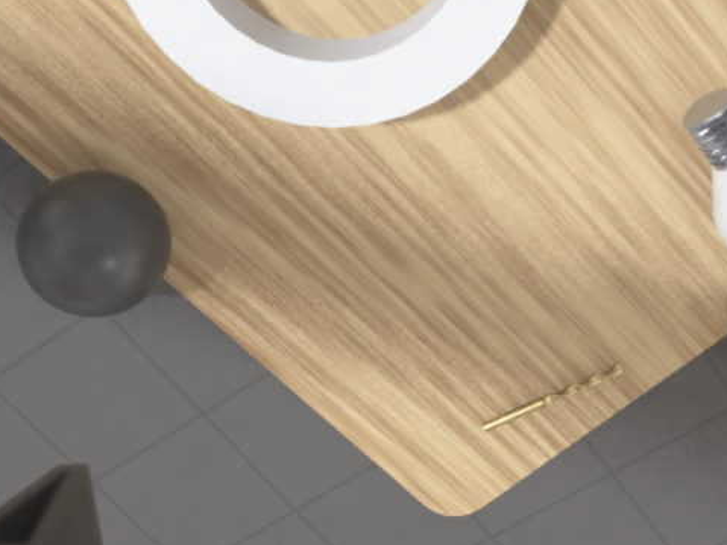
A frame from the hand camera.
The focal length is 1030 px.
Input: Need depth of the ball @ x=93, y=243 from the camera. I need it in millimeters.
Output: 285 millimeters
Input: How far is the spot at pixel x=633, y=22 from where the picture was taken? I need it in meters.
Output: 0.287 meters
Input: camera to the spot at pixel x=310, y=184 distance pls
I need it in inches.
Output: 12.5 inches
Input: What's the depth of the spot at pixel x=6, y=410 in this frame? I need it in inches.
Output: 14.3 inches
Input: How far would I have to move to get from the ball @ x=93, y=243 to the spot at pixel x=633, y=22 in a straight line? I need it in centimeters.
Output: 16.3 centimeters
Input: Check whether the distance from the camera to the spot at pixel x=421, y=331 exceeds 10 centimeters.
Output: yes
